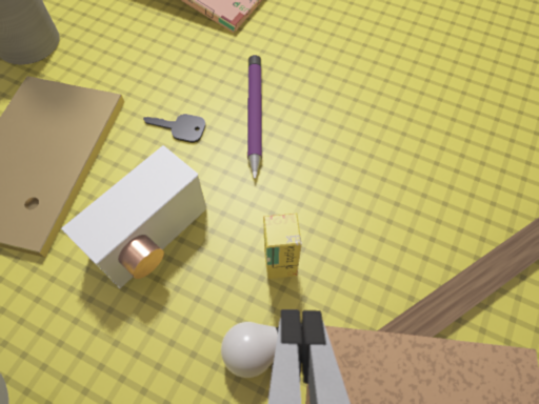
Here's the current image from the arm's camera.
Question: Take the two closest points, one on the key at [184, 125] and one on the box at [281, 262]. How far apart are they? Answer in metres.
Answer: 0.10

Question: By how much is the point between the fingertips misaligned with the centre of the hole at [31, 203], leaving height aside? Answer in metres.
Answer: 0.19

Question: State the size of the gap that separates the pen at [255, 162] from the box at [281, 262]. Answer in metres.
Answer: 0.05

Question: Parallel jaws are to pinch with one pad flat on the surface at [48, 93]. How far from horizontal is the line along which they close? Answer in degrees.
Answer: 90

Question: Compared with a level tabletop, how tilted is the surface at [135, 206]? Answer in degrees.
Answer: 0

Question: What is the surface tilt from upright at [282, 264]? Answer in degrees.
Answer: 0

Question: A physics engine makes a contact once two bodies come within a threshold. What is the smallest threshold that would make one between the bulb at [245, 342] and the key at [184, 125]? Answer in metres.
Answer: 0.14

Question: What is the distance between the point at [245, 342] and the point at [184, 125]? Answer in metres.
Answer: 0.16

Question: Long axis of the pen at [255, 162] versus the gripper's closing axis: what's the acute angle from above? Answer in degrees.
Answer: 87

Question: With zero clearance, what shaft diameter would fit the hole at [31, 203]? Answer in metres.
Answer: 0.01

